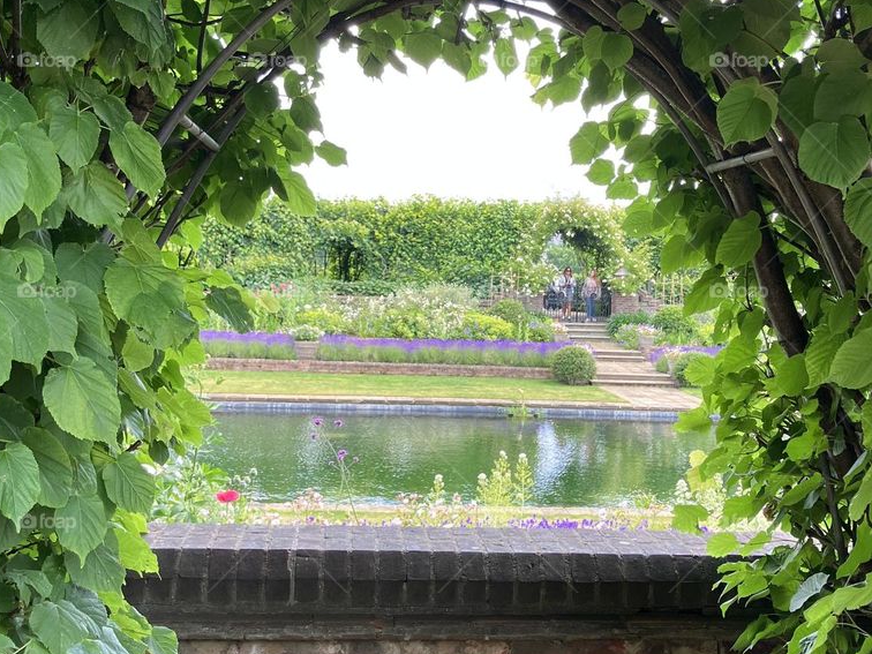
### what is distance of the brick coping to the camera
3.44 meters

